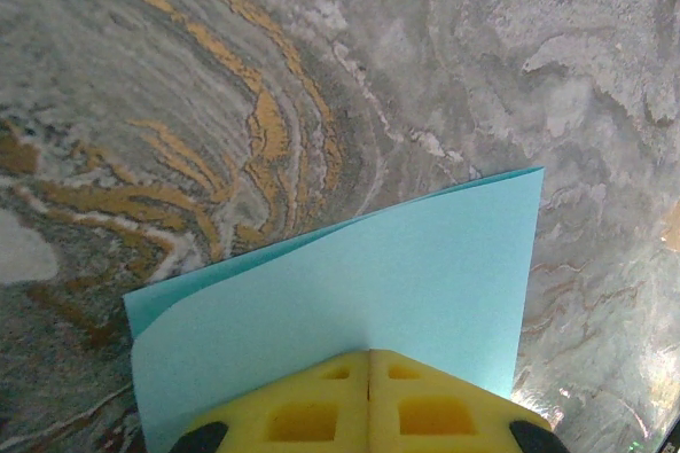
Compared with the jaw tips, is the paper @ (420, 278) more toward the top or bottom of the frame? The paper @ (420, 278) is closer to the top edge than the jaw tips.
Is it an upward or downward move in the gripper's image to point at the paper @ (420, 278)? Should be up.
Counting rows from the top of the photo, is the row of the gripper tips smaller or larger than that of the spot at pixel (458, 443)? The row number is smaller for the gripper tips.
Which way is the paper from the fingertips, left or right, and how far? Around 12 millimetres right.
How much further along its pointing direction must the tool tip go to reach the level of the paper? Looks like 13 millimetres.
